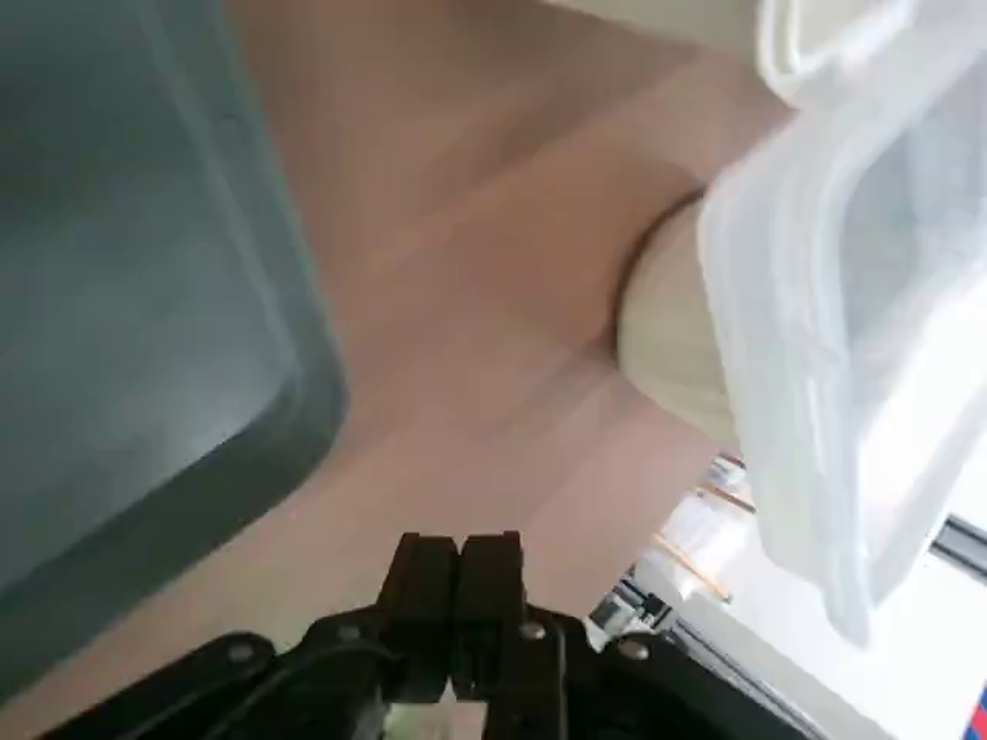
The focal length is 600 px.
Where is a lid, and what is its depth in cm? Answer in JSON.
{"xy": [892, 412], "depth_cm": 23.7}
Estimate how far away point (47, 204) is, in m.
0.122
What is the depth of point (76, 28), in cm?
11.2
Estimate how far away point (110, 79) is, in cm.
12.0
